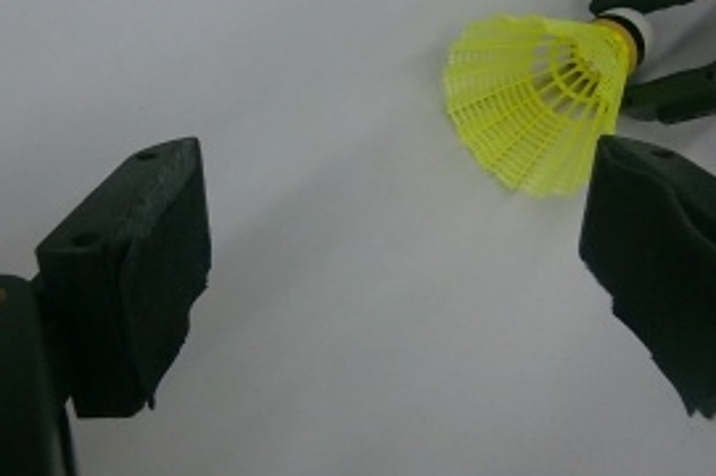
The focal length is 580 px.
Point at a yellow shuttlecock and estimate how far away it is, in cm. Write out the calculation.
Location: (537, 70)
Edge pixels: (448, 109), (620, 101)
Apparent span = sqrt((620 - 448)**2 + (109 - 101)**2) = 172 px
True span ~ 6.1 cm
Depth = focal length * true span / apparent span = 580 * 6.1 / 172 = 20.6 cm
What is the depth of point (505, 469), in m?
0.20
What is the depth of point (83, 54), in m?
0.21
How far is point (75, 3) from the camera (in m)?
0.21
